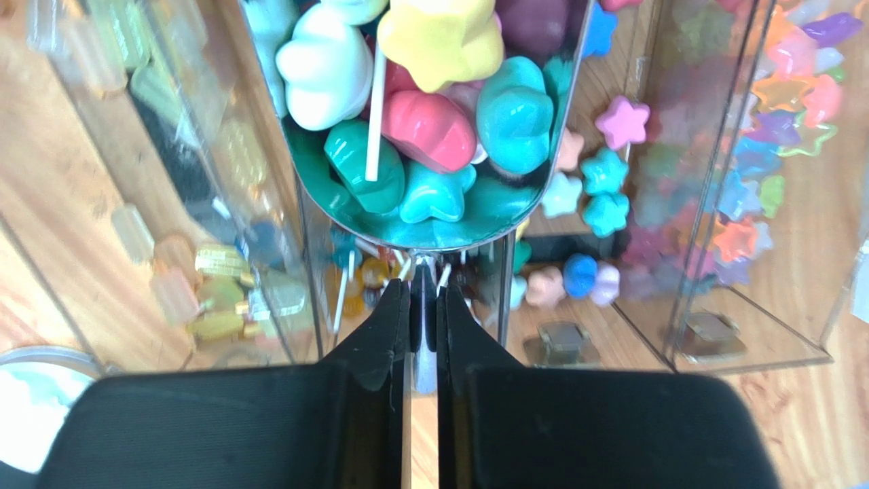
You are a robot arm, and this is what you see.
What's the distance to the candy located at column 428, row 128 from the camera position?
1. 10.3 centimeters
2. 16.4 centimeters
1

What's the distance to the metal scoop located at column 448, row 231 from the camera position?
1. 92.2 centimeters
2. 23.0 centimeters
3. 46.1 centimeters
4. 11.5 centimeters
4

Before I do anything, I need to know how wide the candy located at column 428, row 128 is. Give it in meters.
0.016 meters

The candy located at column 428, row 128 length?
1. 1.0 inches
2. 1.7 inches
1

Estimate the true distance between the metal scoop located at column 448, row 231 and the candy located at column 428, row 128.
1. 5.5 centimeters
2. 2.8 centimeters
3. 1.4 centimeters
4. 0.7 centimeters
2

